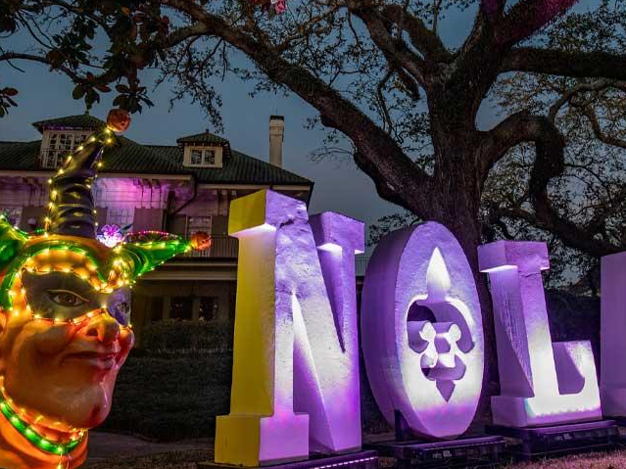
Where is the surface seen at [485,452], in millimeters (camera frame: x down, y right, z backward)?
(2263, 1787, -6060)

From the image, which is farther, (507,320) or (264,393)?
(507,320)

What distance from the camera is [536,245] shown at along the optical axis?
7.07 m

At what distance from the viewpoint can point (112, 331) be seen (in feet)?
10.1

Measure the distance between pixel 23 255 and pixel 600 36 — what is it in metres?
12.5

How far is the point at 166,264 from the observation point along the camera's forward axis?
19103mm

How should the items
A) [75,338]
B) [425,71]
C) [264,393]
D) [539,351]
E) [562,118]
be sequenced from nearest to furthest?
[75,338]
[264,393]
[539,351]
[425,71]
[562,118]

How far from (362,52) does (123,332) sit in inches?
460

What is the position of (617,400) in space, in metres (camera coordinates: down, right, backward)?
(2.18, 4.00, -7.67)

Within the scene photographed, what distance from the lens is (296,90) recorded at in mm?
11205

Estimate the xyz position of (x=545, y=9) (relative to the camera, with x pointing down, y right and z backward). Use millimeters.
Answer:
(-3730, 3843, -9503)

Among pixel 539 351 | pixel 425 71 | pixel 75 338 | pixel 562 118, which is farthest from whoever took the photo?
pixel 562 118

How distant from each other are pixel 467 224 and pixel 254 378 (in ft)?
19.4

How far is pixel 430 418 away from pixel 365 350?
0.90 metres

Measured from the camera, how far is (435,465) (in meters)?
5.92

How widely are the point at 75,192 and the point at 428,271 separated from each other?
3.98m

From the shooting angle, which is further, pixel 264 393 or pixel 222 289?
pixel 222 289

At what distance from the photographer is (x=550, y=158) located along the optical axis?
36.4 feet

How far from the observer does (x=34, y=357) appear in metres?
2.97

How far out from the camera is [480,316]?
641cm

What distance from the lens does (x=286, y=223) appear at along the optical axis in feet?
16.4

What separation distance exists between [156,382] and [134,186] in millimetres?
8749

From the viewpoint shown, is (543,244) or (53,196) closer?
(53,196)
